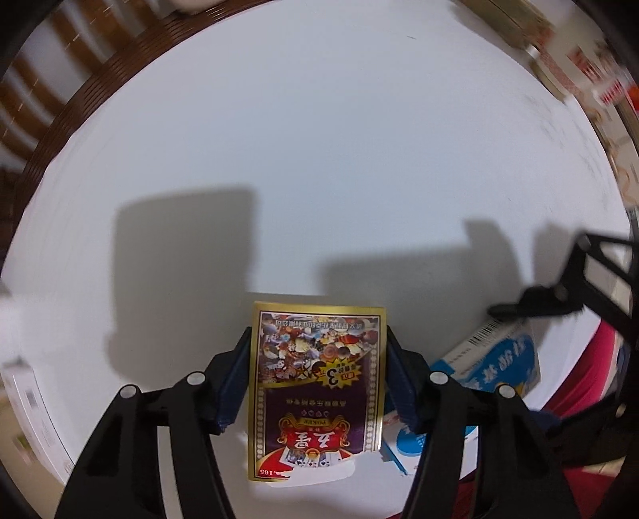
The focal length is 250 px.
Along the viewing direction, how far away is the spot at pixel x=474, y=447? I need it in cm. 14.0 cm from the camera.
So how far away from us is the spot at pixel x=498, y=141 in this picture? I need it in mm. The spot at pixel x=498, y=141 sits about 141 mm away.
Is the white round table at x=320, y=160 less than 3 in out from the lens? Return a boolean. false
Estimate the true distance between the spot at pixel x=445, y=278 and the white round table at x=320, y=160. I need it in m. About 0.108 m apart.
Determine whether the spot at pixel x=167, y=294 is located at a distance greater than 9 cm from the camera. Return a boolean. true
